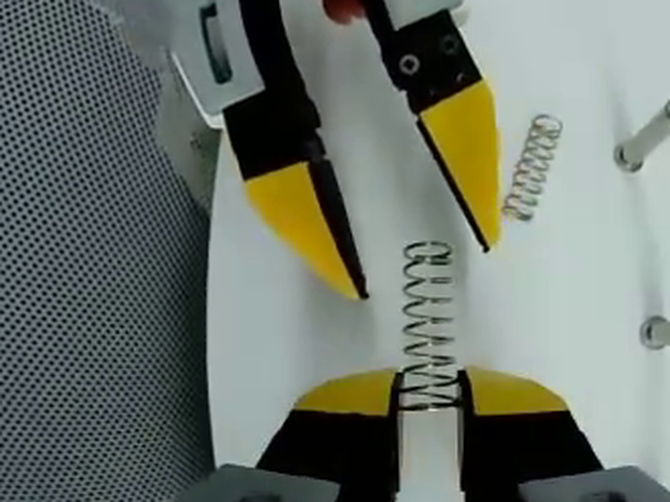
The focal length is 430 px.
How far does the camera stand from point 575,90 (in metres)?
0.187

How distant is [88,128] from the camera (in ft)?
0.609

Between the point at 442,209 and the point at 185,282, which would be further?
the point at 185,282

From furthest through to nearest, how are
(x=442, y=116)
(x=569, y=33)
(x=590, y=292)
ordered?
(x=569, y=33) → (x=590, y=292) → (x=442, y=116)

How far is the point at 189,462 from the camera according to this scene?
0.222 m

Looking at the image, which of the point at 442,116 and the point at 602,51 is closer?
the point at 442,116

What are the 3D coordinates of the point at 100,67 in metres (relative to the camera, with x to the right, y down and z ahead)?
(-0.128, -0.088, 0.186)

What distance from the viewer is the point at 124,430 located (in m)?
0.193

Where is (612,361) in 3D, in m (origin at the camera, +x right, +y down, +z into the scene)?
(0.123, 0.056, 0.163)

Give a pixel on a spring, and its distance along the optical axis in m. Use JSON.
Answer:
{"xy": [426, 304], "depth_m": 0.188}

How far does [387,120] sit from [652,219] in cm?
14.5

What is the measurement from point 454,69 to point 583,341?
13.8 centimetres

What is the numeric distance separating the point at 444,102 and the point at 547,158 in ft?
0.353

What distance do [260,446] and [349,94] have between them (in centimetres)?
18.6

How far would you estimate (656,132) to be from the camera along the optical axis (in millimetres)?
137

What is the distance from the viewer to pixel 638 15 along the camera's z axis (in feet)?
0.602

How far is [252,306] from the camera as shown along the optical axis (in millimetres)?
209

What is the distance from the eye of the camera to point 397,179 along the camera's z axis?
20.2 centimetres
